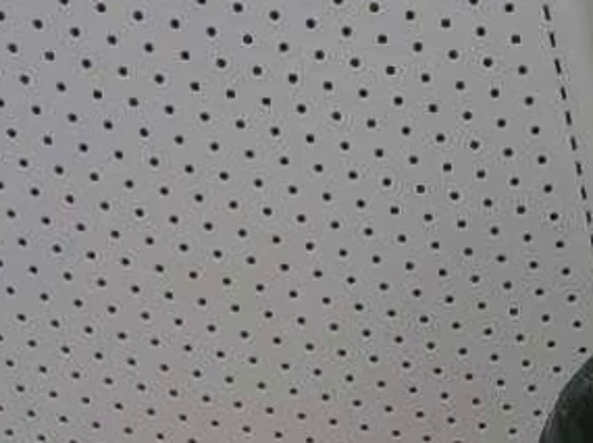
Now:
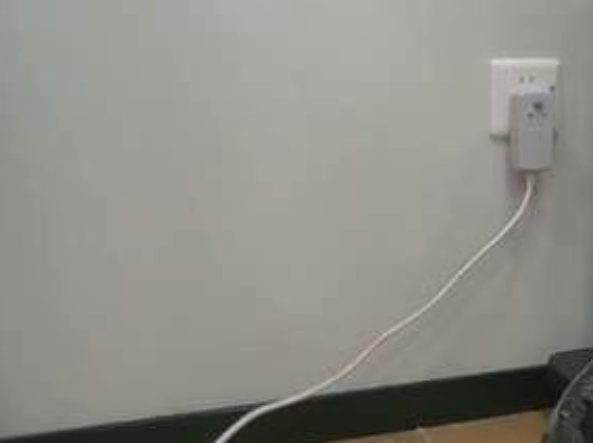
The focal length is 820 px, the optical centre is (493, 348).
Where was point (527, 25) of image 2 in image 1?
out of view
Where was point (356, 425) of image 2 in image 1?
out of view
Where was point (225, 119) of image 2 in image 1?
out of view
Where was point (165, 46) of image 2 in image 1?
out of view
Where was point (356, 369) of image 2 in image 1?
out of view
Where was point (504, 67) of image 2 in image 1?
out of view
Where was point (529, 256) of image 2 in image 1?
out of view
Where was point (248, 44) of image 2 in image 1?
out of view
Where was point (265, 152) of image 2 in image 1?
out of view
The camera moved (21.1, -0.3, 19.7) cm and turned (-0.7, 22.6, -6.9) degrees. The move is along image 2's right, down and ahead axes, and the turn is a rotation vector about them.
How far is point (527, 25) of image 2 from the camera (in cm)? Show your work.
Match in image 1: out of view, so can't triangulate
Depth ≈ 91.2 cm
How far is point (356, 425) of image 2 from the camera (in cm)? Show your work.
Match in image 1: out of view, so can't triangulate
Depth ≈ 99.8 cm
